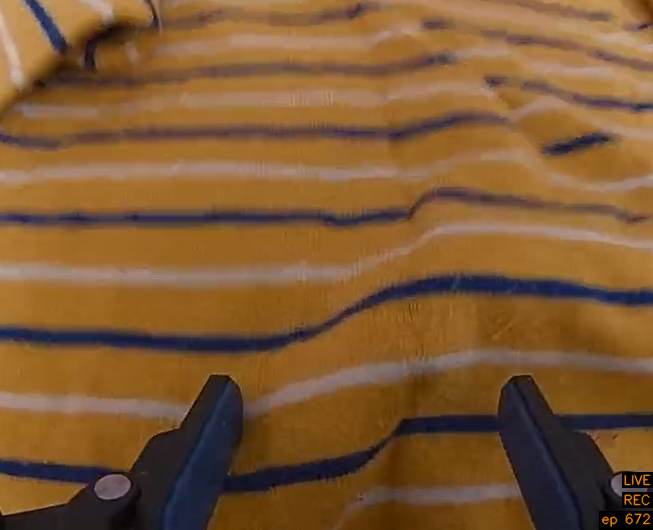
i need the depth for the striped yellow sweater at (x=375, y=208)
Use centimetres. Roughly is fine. The striped yellow sweater at (x=375, y=208) sits about 16 cm away.
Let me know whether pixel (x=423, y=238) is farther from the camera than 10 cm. Yes
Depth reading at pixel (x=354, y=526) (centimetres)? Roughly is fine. Approximately 11 cm.
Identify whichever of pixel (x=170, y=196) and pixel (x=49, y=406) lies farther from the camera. Pixel (x=170, y=196) is more distant.
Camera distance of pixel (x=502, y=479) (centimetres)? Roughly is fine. Estimated at 11 cm.
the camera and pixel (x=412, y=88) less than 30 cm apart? Yes
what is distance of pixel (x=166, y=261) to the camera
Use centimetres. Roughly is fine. Pixel (x=166, y=261) sits about 14 cm away.
